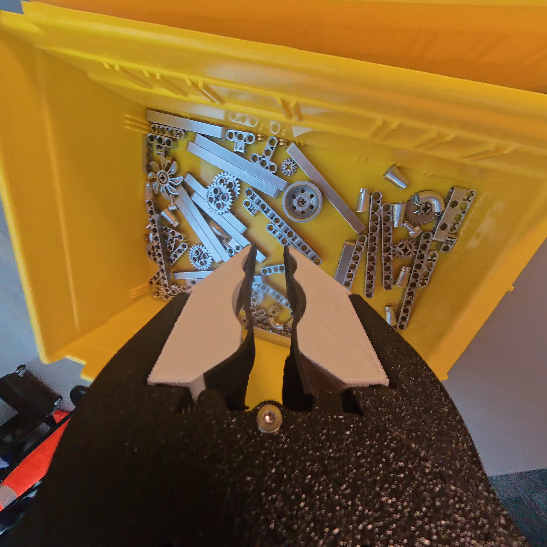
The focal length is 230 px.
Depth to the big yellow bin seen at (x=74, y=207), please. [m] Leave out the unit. 0.161
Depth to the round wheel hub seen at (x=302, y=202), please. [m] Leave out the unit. 0.181
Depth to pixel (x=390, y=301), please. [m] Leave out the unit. 0.201
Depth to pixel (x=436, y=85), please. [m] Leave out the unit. 0.073
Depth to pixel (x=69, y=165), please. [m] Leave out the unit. 0.150
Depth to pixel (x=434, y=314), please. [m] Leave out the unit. 0.172
